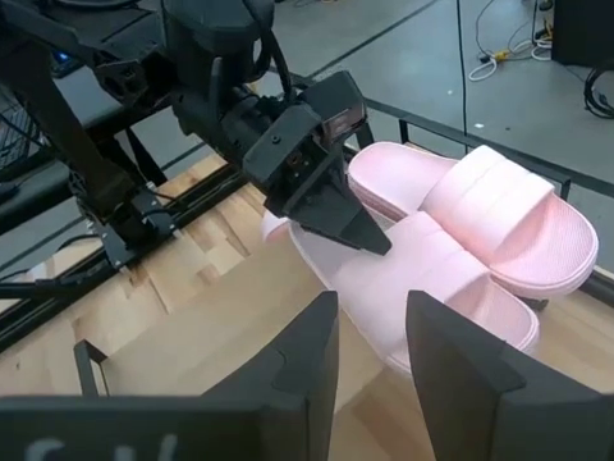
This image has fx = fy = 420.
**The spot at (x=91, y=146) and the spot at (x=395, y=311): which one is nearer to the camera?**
The spot at (x=395, y=311).

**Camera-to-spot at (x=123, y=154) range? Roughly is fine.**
102 cm.

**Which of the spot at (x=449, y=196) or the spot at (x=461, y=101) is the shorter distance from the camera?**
The spot at (x=449, y=196).

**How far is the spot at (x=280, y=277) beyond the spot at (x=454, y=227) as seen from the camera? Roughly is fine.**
9 cm.

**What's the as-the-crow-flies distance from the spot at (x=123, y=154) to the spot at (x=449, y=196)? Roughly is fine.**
90 cm.

